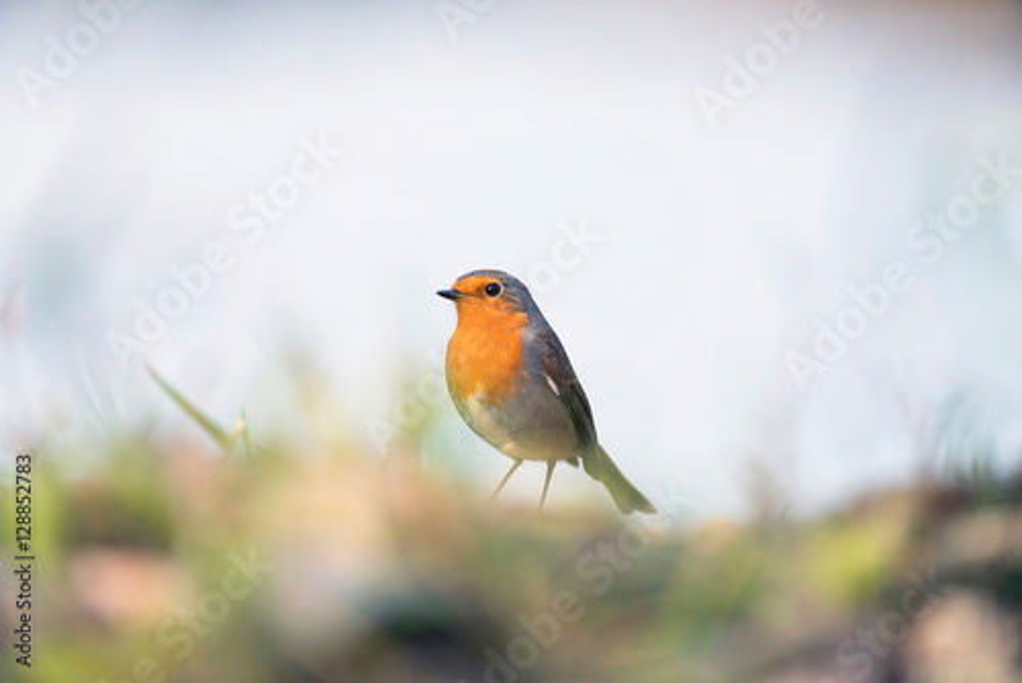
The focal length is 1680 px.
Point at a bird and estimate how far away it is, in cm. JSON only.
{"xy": [524, 385], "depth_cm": 80.2}
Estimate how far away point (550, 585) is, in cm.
57.5
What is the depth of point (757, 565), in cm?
59.5
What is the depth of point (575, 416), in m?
0.786
